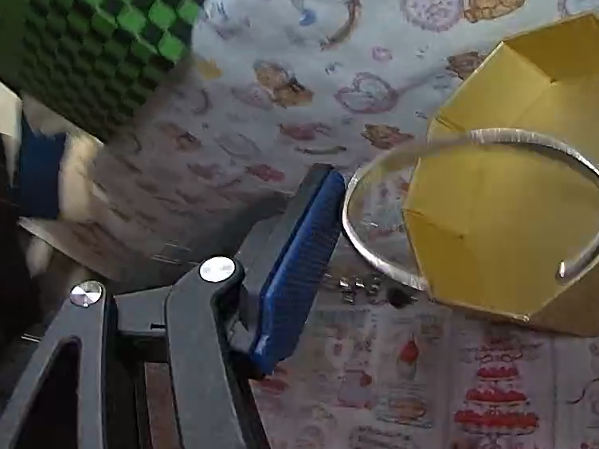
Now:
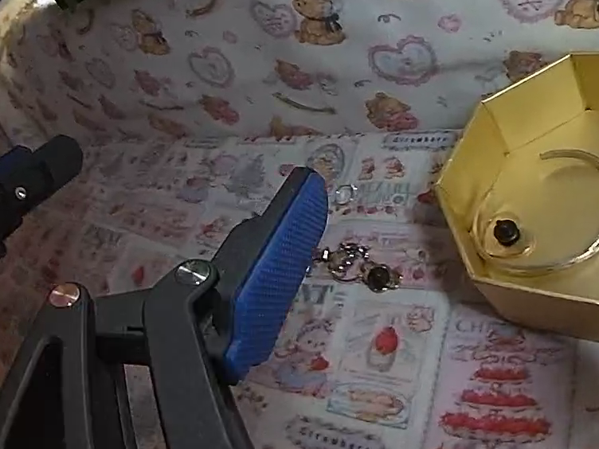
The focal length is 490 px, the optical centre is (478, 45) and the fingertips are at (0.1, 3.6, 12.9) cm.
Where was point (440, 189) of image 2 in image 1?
[410, 210]
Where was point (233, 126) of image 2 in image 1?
[283, 182]
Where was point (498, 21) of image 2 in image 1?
[419, 38]
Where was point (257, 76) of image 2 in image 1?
[273, 141]
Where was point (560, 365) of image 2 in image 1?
[542, 359]
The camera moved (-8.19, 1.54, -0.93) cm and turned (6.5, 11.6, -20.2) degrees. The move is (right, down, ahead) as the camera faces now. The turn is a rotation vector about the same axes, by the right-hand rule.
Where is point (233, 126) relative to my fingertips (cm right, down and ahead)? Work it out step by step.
Same point in image 1: (283, 182)
Lens distortion: noticeable, but triangulation still works here
Corrected for the turn = (283, 182) rotated by (-6.5, -11.6, 20.2) degrees = (95, 156)
Shift in x = 95 - 233 = -138 px
Pixels from centre = 95 - 478 = -383 px
Depth = (focal length * move right - pixels from centre * move ahead) / shift = (490 * (-8.19) - (-383) * (-0.93)) / (-138) = (-4013.1 - 356.19) / (-138) = -4369.29 / (-138) = 31.7 cm
Right of the camera ≈ -17.6 cm
Down from the camera ≈ 5.9 cm
From the fingertips = (right, down, depth) - fingertips = (-17.6, 5.9, 31.7) - (0.1, 3.6, 12.9) = (-17.7, 2.3, 18.8) cm
Would closing now pinch that exact spot? no
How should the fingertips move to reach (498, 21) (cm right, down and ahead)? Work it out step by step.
Same point in image 1: (419, 38)
Lens distortion: small
Corrected for the turn = (419, 38) rotated by (-6.5, -11.6, 20.2) degrees = (313, 55)
Shift in x = 313 - 498 = -185 px
Pixels from centre = 313 - 478 = -165 px
Depth = (focal length * move right - pixels from centre * move ahead) / shift = (490 * (-8.19) - (-165) * (-0.93)) / (-185) = (-4013.1 - 153.45) / (-185) = -4166.55 / (-185) = 22.5 cm
Right of the camera = (x - centre x) * depth / focal length = (498 - 478) * 22.5 / 490 = 0.9 cm
Down from the camera = (y - centre y) * depth / focal length = (21 - 45) * 22.5 / 490 = -1.1 cm
From the fingertips = (right, down, depth) - fingertips = (0.9, -1.1, 22.5) - (0.1, 3.6, 12.9) = (0.8, -4.7, 9.6) cm
Would closing now pinch that exact spot? no
